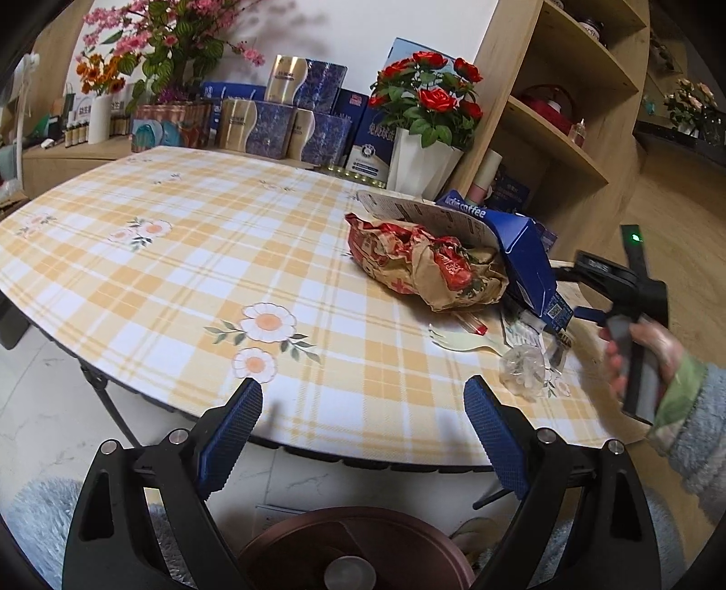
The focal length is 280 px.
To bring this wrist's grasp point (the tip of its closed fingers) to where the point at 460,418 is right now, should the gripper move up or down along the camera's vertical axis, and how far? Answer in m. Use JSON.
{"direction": "down", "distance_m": 0.045}

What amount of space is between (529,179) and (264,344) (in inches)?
43.16

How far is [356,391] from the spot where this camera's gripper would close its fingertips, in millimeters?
39

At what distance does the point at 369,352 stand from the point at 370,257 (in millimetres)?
93

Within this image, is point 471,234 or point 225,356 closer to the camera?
point 225,356

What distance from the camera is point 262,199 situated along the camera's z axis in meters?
0.356

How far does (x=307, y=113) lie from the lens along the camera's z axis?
676 mm

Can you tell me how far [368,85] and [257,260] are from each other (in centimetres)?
86.5

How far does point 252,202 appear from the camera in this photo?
338 mm

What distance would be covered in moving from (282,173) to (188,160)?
0.201m

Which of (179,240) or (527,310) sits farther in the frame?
(527,310)

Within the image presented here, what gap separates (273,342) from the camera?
0.173 metres

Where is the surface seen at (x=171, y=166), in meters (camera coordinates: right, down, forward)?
(-0.347, -0.248, 0.381)

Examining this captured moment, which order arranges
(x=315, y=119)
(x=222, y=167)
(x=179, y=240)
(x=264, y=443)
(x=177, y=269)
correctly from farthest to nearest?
1. (x=315, y=119)
2. (x=222, y=167)
3. (x=179, y=240)
4. (x=177, y=269)
5. (x=264, y=443)

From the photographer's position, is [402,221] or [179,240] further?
[402,221]

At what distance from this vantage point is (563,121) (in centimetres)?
58.0

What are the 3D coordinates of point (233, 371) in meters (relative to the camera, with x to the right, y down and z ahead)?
(-0.073, 0.040, 0.145)

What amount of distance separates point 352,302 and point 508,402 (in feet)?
0.517

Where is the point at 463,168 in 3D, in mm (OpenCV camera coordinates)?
(252, -330, 602)

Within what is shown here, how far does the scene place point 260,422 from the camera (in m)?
0.127

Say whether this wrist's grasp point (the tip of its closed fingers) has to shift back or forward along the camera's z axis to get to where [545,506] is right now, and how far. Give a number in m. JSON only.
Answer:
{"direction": "back", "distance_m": 0.090}

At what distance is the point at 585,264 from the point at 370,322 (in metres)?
0.243

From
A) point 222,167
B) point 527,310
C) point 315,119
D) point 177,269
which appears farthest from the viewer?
point 315,119

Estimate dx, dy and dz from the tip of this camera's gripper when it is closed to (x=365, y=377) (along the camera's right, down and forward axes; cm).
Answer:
(0.3, 1.4, 4.5)

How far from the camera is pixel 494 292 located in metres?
0.240

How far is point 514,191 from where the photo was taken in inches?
33.00

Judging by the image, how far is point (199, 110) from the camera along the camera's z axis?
55.0 cm
